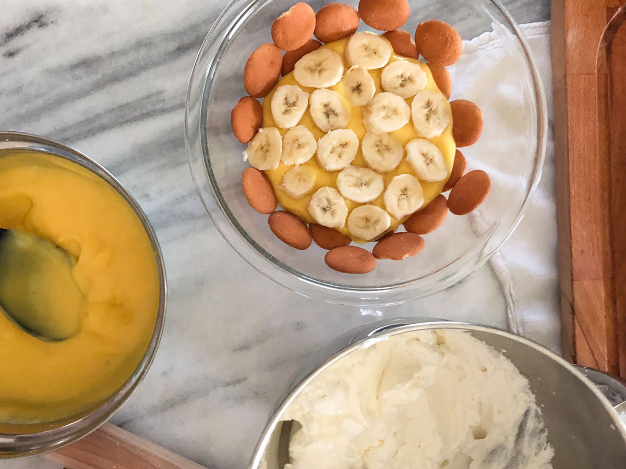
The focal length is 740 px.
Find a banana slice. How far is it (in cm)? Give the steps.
Pixel: (319, 69)
Endpoints: (293, 74), (343, 63)
Span in the image = √((343 - 293)² + (74 - 63)²) = 51 px
Real span ≈ 3.6 cm
Depth = focal length · real span / span in the image = 740 · 3.6 / 51 = 52.2 cm
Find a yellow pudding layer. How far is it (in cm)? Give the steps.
Pixel: (360, 132)
Endpoints: (266, 172), (450, 132)
Span in the image = √((450 - 266)² + (172 - 132)²) = 188 px
Real span ≈ 13.7 cm
Depth = focal length · real span / span in the image = 740 · 13.7 / 188 = 53.9 cm
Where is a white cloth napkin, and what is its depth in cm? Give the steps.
Pixel: (541, 214)
Endpoints: (495, 32), (545, 344)
Span in the image = √((545 - 495)² + (344 - 32)²) = 316 px
Real span ≈ 23.6 cm
Depth = focal length · real span / span in the image = 740 · 23.6 / 316 = 55.3 cm
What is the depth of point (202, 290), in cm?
54.2
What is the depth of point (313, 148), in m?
0.538
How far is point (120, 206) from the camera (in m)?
0.459
